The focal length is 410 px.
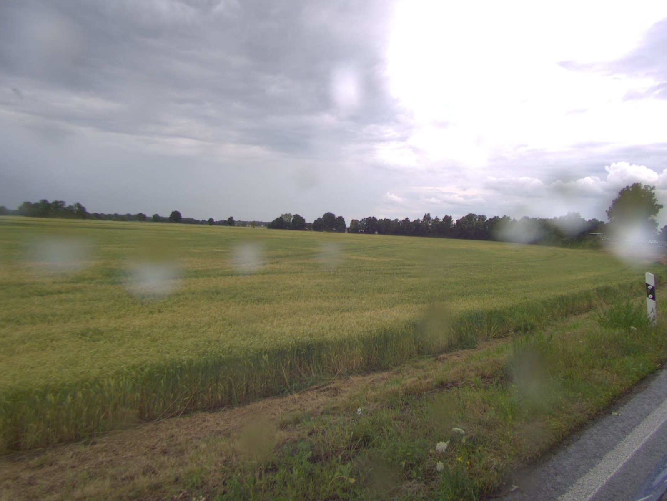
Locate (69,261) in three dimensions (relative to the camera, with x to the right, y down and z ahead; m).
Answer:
(-14.17, 0.59, 22.86)

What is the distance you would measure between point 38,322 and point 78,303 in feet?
7.22

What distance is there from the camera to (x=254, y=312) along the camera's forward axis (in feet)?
34.2

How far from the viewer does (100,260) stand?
2432 centimetres

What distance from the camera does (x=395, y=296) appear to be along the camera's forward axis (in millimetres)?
14028

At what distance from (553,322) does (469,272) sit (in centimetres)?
1393

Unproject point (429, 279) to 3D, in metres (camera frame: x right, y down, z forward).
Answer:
(4.52, 1.31, 19.28)

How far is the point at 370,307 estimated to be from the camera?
457 inches

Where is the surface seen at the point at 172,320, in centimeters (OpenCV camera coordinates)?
(-345, 145, 908)

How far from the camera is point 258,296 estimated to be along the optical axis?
1254 centimetres

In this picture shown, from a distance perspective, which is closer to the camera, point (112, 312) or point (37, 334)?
point (37, 334)

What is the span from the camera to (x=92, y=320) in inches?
347

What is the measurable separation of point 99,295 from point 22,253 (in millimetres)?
18565

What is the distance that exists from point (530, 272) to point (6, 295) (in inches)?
1085

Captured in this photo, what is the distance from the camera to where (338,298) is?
42.6ft

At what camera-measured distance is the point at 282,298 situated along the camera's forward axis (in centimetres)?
1245

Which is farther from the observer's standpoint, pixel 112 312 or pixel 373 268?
pixel 373 268

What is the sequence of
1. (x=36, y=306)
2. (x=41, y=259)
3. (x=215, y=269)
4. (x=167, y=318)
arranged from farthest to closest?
(x=41, y=259)
(x=215, y=269)
(x=36, y=306)
(x=167, y=318)

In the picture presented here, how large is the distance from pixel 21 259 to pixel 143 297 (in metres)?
15.3

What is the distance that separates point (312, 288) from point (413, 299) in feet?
12.2

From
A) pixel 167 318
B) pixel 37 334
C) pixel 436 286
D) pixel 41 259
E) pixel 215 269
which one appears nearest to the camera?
pixel 37 334

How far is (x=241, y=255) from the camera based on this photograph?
32.9 metres

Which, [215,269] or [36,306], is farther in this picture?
[215,269]
